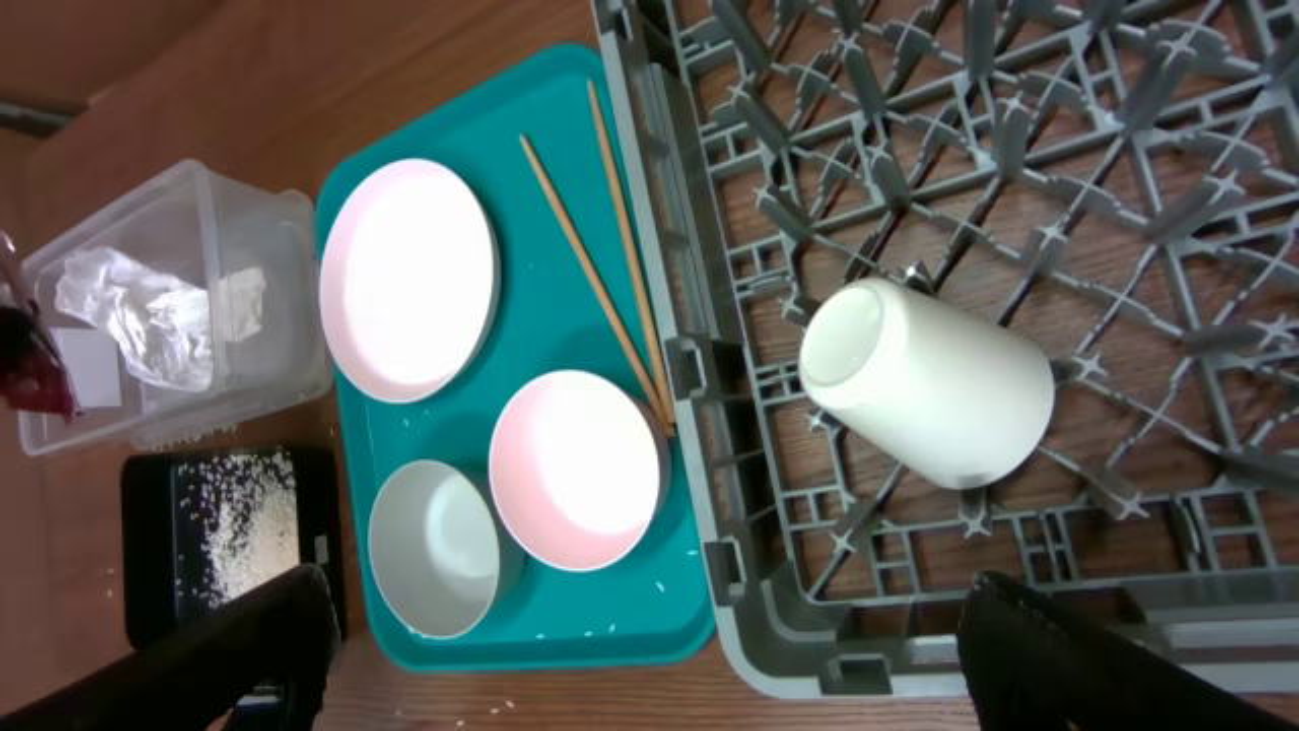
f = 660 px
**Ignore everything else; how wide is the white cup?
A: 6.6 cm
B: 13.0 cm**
A

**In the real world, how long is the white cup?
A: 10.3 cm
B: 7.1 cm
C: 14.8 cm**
A

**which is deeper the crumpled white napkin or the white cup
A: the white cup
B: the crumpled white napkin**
B

